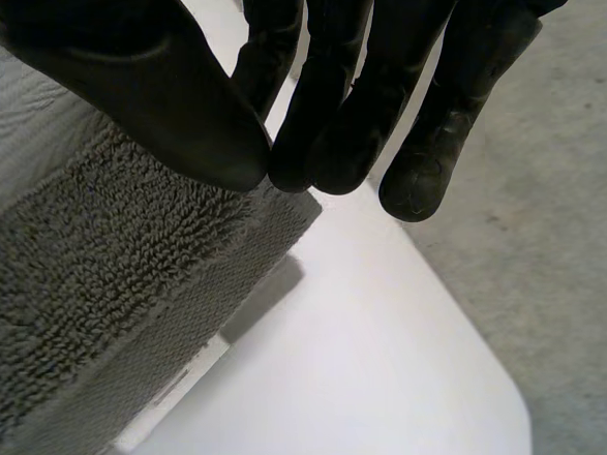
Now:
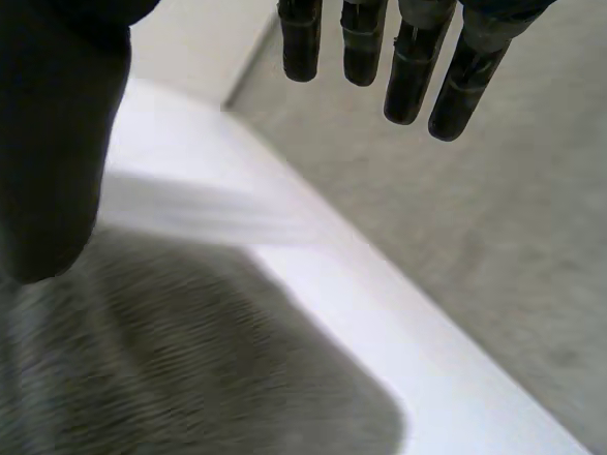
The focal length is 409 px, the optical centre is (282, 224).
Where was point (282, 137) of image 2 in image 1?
out of view
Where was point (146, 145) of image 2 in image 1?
out of view
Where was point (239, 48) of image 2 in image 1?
out of view
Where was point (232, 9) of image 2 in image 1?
out of view
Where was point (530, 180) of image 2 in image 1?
out of view
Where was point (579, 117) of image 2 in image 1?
out of view
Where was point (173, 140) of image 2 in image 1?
out of view
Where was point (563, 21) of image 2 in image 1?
out of view
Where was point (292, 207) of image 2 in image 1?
out of view
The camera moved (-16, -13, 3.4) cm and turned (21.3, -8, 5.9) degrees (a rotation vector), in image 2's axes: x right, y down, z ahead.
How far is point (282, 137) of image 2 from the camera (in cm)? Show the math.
Match in image 1: out of view, so can't triangulate
Depth ≈ 83.7 cm
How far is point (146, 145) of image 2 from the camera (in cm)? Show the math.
Match in image 1: out of view, so can't triangulate
Depth ≈ 49.0 cm
